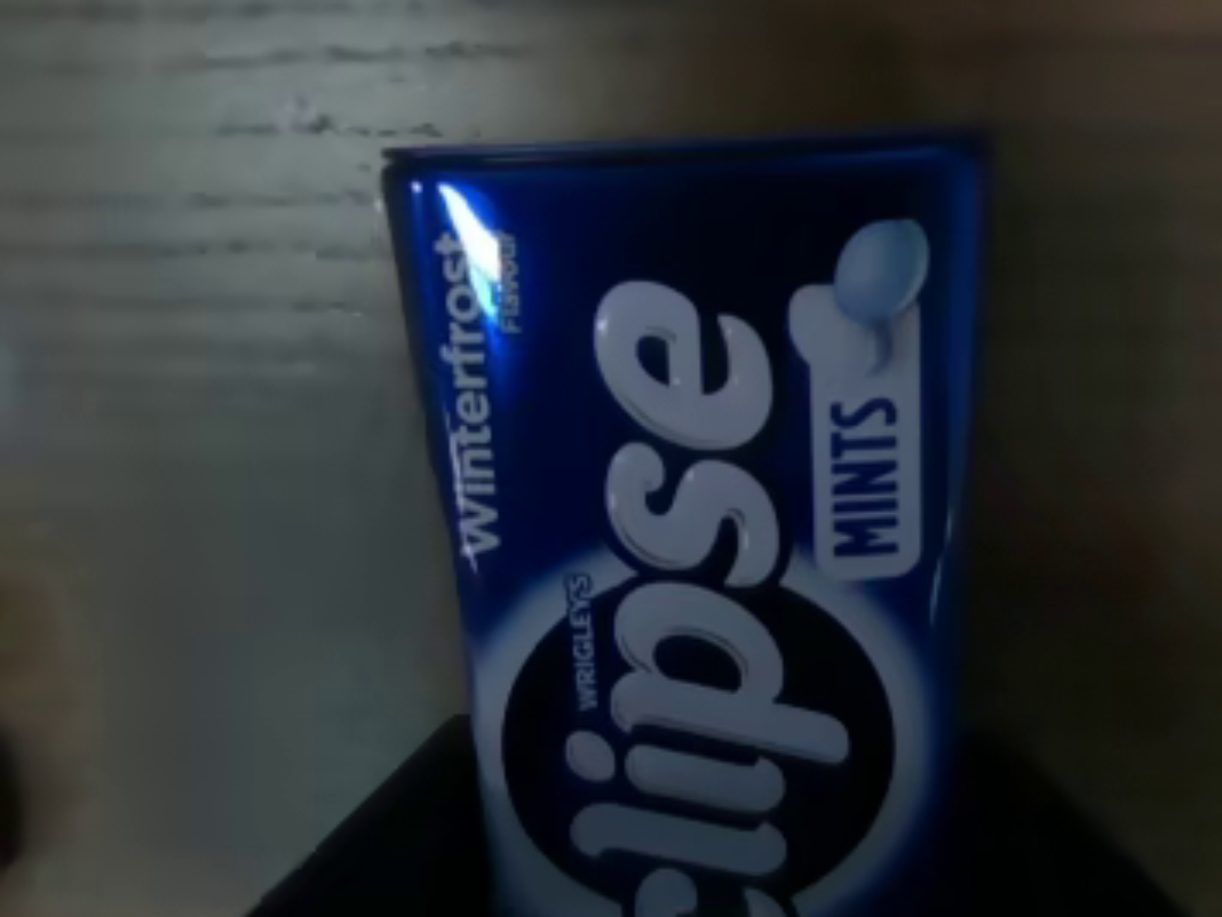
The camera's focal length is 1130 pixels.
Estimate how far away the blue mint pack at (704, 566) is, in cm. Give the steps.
Actual span ≈ 3.2 cm
Opposite edges: (456, 574), (957, 558)
Apparent span = sqrt((957 - 456)^2 + (574 - 558)^2) = 501 px
Depth = focal length * actual span / apparent span = 1130 * 3.2 / 501 = 7.2 cm
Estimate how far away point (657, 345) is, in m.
0.069
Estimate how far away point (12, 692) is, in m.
0.105
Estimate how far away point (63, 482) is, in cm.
10.1
